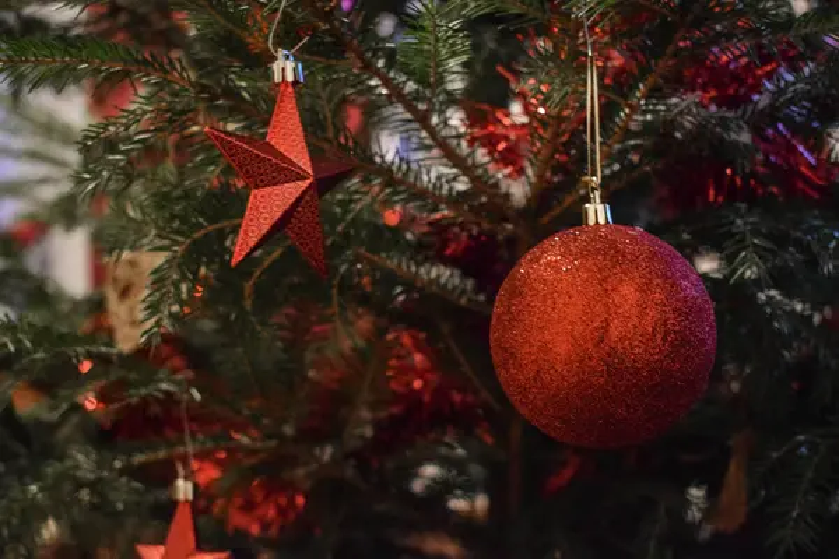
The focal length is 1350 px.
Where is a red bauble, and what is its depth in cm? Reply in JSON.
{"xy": [603, 337], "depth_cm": 46.3}
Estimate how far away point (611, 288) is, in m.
0.466
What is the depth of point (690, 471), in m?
0.678
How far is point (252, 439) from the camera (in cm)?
66.7
